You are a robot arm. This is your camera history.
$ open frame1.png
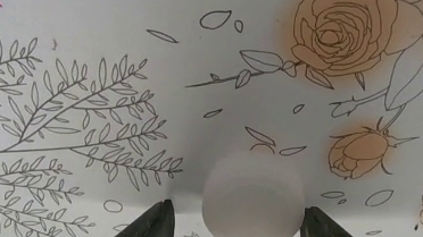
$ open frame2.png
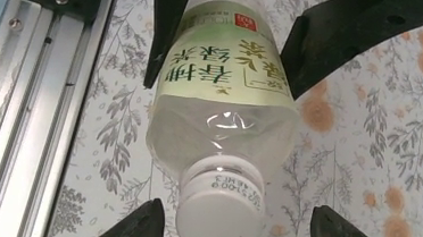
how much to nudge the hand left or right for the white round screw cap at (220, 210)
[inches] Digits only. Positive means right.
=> -0.2
